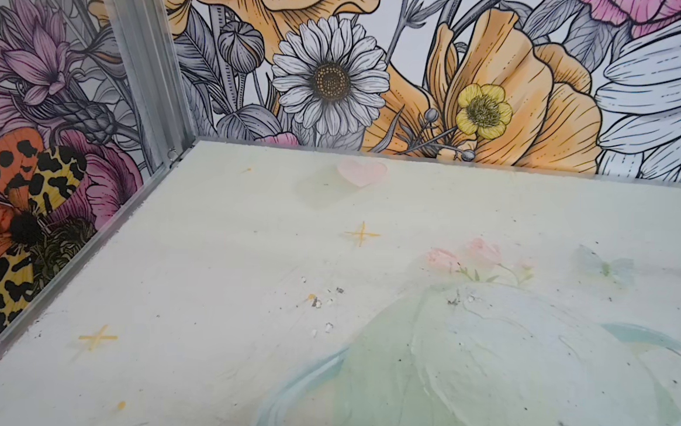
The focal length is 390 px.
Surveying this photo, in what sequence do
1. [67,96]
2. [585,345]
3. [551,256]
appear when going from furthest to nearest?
[67,96], [551,256], [585,345]

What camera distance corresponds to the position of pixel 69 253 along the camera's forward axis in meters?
0.373

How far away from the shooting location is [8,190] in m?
0.312

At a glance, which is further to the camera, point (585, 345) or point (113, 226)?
point (113, 226)

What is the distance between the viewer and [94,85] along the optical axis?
1.266 ft

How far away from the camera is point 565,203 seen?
0.360 metres

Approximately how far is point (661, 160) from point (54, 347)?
563 millimetres

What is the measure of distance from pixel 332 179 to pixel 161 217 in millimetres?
156

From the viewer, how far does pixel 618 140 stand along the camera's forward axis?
40.7 cm

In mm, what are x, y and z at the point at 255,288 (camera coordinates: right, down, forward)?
(-60, 51, 286)

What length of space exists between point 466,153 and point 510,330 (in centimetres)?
24.3

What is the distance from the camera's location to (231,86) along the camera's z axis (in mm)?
463

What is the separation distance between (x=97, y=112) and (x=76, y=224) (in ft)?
0.333

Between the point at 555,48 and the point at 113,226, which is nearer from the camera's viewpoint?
the point at 555,48

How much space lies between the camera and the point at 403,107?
43.7 cm

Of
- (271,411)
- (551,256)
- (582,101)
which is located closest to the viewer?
(271,411)

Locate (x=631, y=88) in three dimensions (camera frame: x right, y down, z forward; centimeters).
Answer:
(28.8, -11.4, 37.7)

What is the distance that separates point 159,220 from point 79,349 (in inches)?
4.82

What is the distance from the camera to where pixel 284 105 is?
46.4 cm

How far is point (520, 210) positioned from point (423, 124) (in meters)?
0.145

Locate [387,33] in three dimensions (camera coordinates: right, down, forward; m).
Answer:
(0.048, -0.166, 0.398)

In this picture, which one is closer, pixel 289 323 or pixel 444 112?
pixel 289 323

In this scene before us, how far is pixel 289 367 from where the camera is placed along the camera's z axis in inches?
9.29
